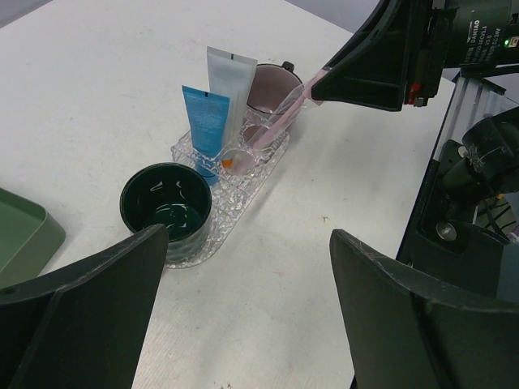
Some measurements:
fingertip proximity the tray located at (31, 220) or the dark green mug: The dark green mug
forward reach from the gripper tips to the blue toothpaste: 17.9 centimeters
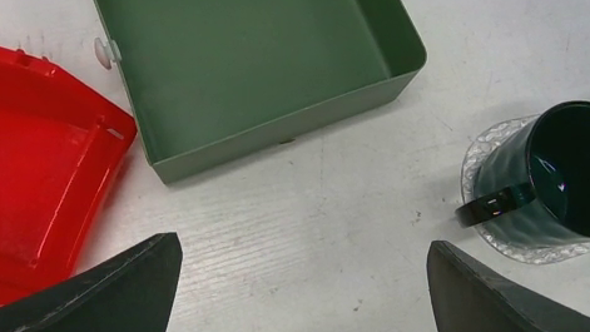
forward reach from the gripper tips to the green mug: 16.5 centimeters
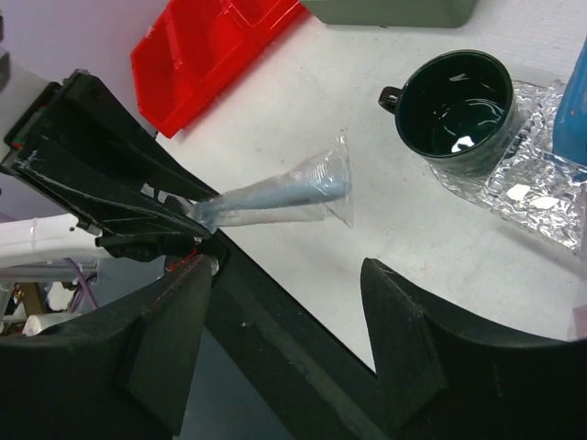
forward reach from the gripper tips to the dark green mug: 22.7 centimeters
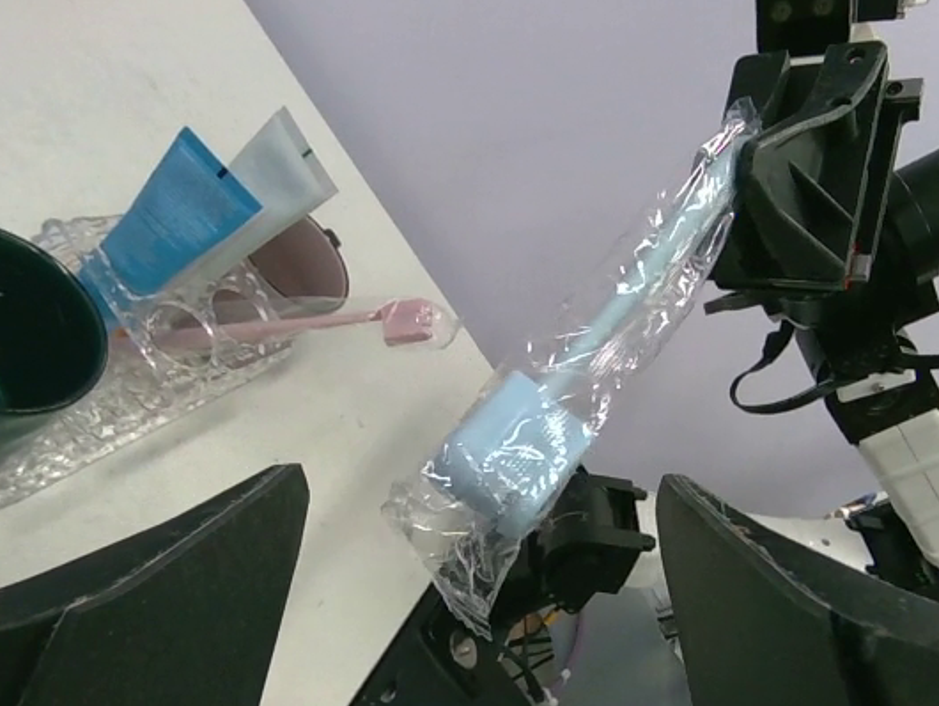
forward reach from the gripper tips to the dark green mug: 14.0 centimeters
